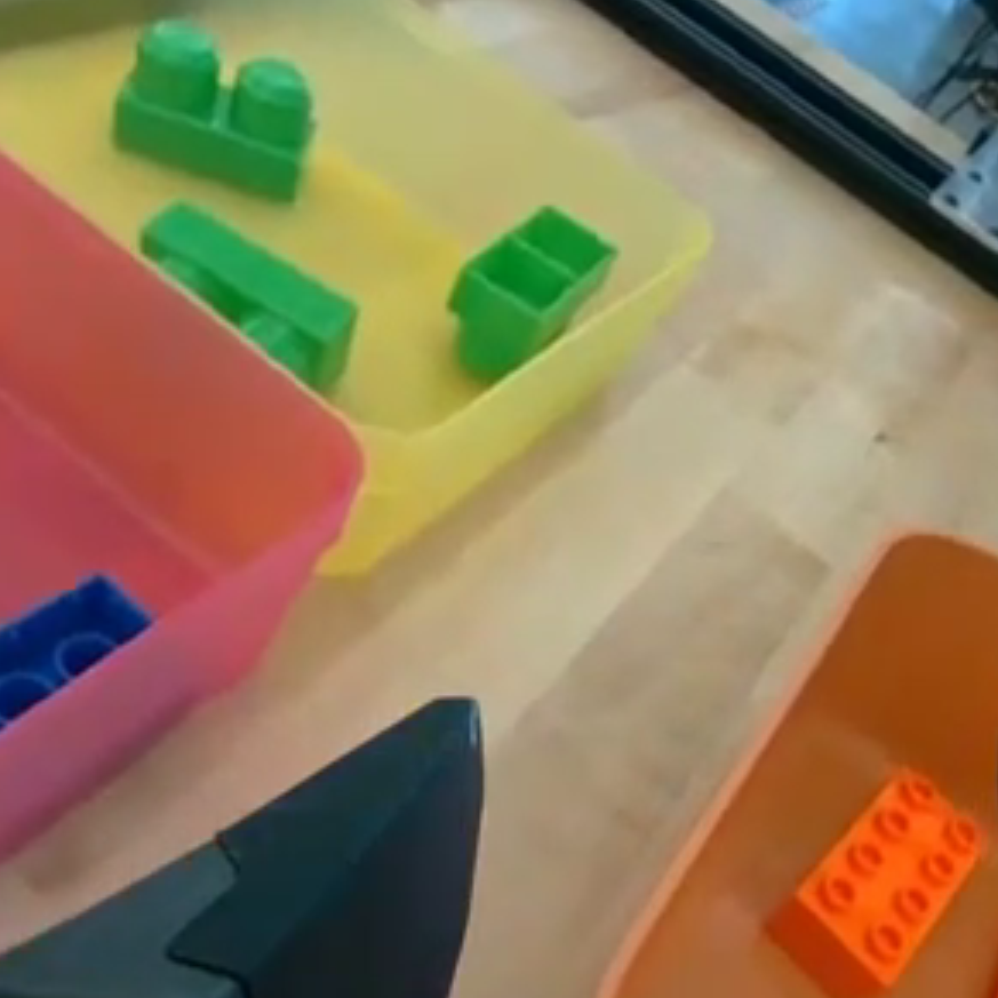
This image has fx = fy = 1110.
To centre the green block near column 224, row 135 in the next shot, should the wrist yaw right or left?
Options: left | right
left
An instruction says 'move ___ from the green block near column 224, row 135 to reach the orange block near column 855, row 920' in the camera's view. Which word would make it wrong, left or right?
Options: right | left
left
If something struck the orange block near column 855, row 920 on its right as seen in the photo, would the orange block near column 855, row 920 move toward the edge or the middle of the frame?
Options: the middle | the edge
the middle
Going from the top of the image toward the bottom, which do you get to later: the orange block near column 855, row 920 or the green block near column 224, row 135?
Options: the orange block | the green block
the orange block
